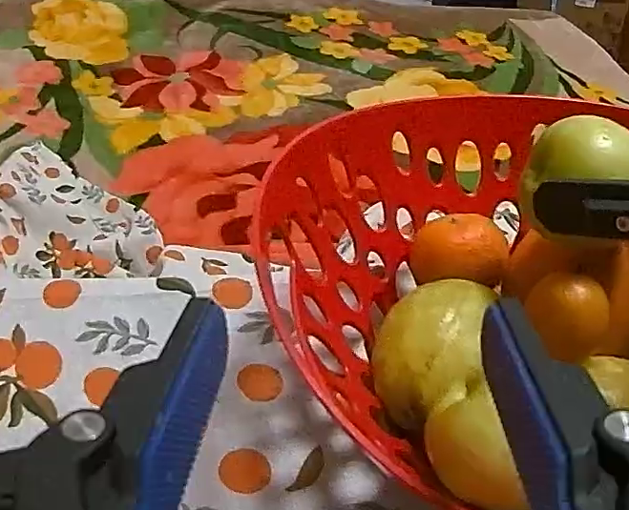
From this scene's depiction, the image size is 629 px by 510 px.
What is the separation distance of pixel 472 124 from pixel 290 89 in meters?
0.726

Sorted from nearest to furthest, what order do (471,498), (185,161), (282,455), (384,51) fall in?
(471,498), (282,455), (185,161), (384,51)

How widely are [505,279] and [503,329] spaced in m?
0.133

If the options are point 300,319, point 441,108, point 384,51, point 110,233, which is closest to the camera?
point 300,319

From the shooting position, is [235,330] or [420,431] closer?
[420,431]

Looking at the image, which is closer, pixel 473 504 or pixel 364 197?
pixel 473 504

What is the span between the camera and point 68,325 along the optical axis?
270mm

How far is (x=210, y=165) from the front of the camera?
0.798 m

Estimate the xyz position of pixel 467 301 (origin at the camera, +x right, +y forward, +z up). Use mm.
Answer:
(58, 220, -19)

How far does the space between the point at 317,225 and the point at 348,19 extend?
104.5 centimetres

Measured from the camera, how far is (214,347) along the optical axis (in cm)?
11.8

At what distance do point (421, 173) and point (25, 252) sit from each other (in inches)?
17.98

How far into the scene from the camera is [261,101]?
3.055 ft

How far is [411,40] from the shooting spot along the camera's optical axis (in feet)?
3.737

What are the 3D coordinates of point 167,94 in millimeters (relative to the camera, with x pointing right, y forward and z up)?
(-245, 918, 257)

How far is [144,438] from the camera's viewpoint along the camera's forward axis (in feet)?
0.275

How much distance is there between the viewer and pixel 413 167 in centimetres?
28.0

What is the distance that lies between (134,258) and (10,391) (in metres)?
0.370

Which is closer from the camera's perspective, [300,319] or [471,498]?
[471,498]

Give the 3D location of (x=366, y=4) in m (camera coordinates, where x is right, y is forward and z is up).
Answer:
(0.115, 1.230, 0.561)

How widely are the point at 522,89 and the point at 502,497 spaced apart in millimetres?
1013

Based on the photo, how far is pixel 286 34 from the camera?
3.573ft

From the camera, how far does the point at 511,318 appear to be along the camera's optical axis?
0.357 ft
